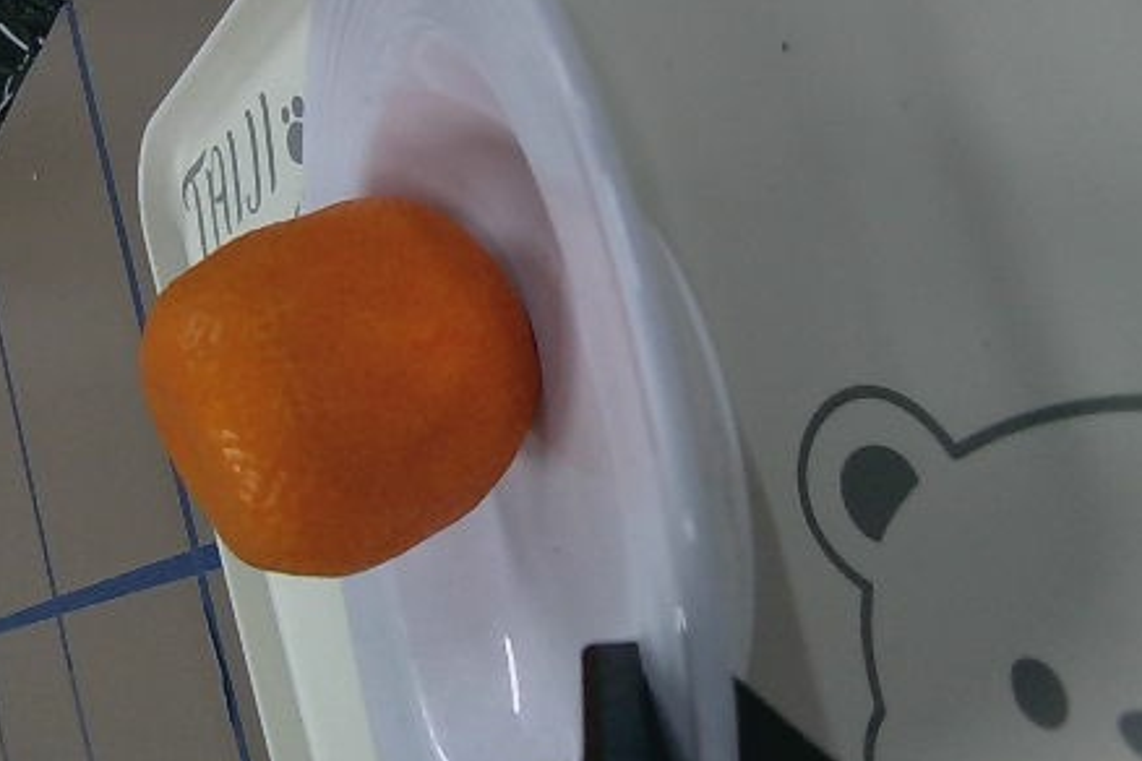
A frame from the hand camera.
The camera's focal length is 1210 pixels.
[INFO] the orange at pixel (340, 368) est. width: 2.7 in
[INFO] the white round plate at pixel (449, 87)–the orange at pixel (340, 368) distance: 2.2 in
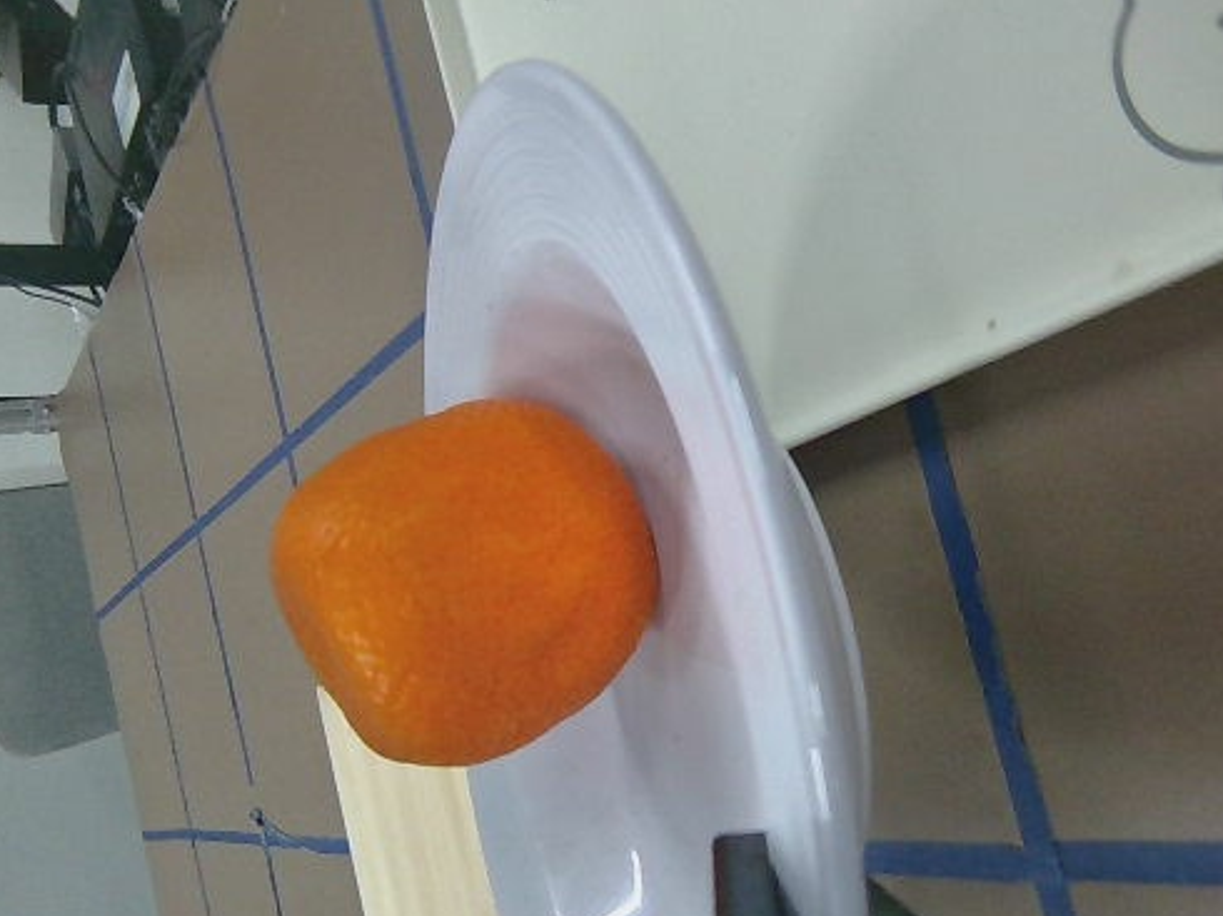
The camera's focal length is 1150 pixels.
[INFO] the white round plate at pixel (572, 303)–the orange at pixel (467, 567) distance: 2.1 in
